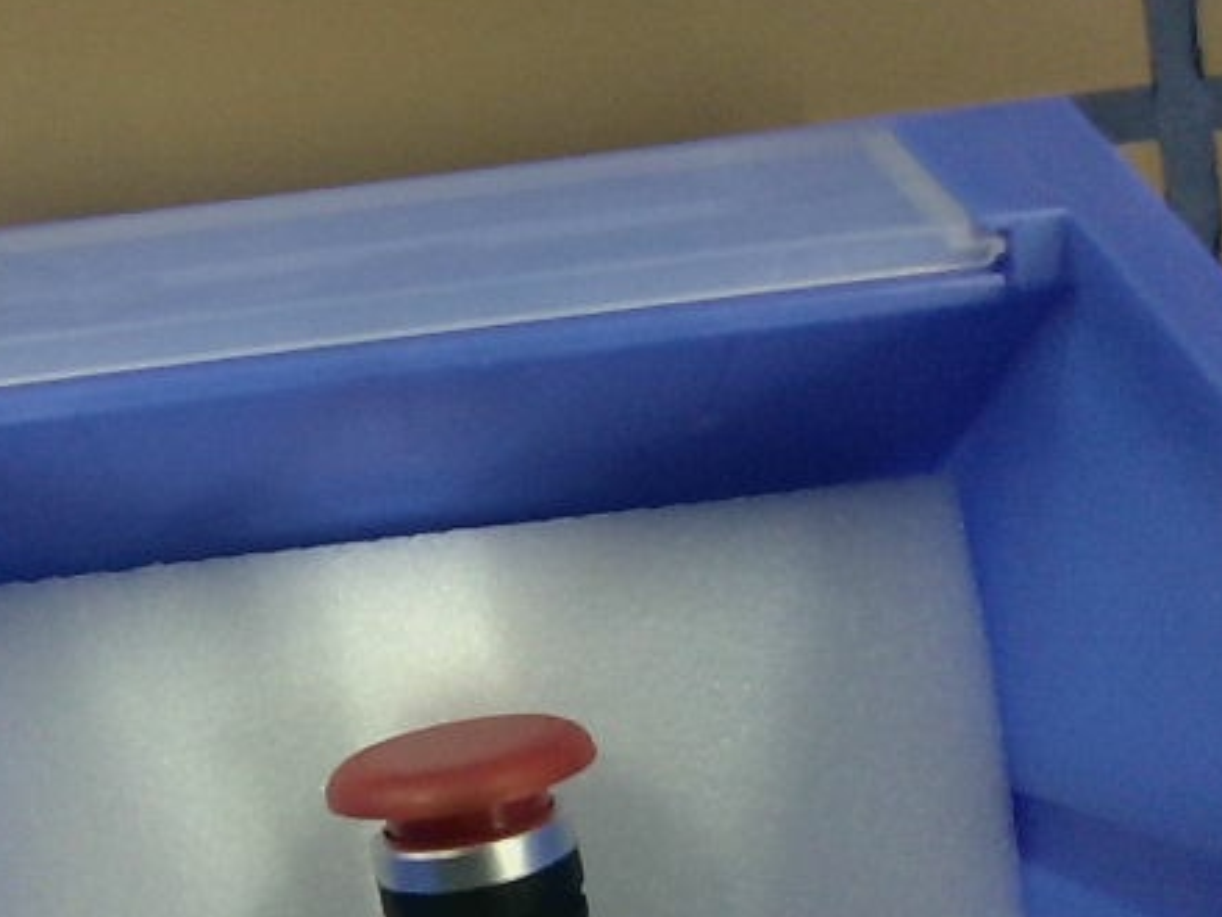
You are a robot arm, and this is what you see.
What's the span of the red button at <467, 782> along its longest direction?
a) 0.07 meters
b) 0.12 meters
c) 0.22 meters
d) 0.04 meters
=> d
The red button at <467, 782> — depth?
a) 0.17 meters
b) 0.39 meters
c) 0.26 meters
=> a
